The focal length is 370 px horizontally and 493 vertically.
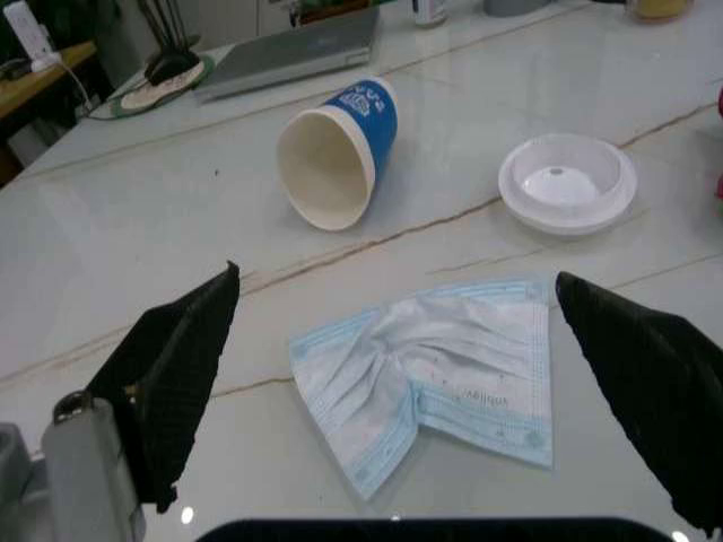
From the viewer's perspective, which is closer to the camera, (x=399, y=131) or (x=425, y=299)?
(x=425, y=299)

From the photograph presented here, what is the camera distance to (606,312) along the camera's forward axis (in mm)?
95

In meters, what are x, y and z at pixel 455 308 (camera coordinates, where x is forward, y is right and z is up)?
(0.250, 0.066, -0.018)

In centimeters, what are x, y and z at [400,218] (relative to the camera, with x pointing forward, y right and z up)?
(32.9, 3.8, 3.8)

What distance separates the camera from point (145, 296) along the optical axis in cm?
35.0

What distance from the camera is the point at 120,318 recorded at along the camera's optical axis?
0.34m

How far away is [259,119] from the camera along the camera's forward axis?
20.90 inches

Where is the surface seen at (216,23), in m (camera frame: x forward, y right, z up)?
(2.356, -0.924, 1.224)

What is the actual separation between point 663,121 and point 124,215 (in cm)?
58.3

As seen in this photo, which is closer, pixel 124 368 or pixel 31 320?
pixel 124 368

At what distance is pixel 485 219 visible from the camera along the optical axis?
11.95 inches

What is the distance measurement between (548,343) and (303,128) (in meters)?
0.22

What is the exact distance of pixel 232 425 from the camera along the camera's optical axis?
245 millimetres

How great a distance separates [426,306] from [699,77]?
33.6 centimetres

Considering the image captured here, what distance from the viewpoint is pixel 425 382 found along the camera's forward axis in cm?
22.8

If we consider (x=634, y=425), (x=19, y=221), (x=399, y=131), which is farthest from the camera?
(x=19, y=221)

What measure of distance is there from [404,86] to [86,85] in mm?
1542

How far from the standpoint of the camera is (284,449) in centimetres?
22.7

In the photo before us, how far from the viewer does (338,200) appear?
0.35 metres

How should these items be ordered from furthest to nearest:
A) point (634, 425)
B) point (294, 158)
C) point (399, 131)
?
point (399, 131) → point (294, 158) → point (634, 425)

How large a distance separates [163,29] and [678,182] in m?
2.63

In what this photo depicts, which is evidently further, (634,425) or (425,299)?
(425,299)

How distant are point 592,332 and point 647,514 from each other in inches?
4.58
